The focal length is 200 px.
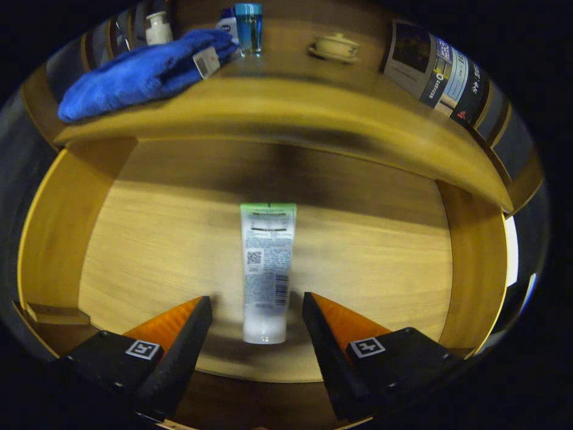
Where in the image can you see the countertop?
(302, 110)

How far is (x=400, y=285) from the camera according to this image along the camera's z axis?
20.3cm

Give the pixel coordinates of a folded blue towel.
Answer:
(144,74)

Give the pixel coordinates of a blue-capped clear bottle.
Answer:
(248,28)

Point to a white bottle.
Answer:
(159, 28)

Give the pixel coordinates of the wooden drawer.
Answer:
[58,226]

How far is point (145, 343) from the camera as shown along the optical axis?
0.183 feet

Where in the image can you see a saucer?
(330, 56)

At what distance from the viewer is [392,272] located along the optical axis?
0.685 ft

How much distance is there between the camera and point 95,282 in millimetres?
153
